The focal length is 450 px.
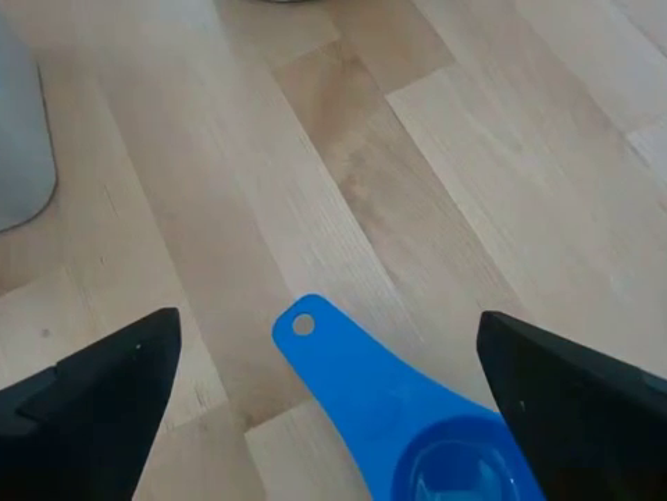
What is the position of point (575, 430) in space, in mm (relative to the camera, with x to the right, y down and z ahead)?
(40, 30, 78)

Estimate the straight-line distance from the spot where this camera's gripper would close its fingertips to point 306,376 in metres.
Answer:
0.08

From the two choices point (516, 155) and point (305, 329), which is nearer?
point (305, 329)

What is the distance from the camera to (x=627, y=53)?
0.25 m

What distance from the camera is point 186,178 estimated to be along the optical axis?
0.772 feet

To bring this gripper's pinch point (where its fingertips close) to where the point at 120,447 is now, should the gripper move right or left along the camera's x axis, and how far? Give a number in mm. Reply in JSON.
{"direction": "left", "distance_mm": 36}

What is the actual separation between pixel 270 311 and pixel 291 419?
0.05 metres

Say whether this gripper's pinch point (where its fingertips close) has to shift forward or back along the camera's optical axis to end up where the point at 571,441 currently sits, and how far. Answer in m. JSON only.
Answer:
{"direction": "back", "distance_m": 0.031}

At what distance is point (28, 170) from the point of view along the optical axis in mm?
207

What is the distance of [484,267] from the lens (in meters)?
0.22

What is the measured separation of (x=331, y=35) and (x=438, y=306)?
0.17 m

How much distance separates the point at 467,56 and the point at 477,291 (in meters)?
0.13

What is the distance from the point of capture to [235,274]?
219mm

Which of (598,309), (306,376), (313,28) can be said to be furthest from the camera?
(313,28)

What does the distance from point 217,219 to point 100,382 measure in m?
0.17

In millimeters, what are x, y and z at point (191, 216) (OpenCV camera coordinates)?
(-75, -18, 229)

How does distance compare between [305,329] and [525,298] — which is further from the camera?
[525,298]

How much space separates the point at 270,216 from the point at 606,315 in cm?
16.3

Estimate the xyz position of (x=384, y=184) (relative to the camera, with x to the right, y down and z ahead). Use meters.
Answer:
(0.025, -0.034, 0.233)

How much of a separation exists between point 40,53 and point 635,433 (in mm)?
332

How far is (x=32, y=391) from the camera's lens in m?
0.06

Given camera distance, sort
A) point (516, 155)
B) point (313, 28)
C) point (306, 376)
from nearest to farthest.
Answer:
point (306, 376) < point (516, 155) < point (313, 28)

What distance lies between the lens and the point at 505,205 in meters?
0.23

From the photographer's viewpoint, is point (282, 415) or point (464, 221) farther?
point (464, 221)

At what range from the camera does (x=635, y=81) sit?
24.9 cm

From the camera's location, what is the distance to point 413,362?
0.21 metres

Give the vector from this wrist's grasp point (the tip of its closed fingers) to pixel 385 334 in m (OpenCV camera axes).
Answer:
(0.023, 0.021, 0.101)
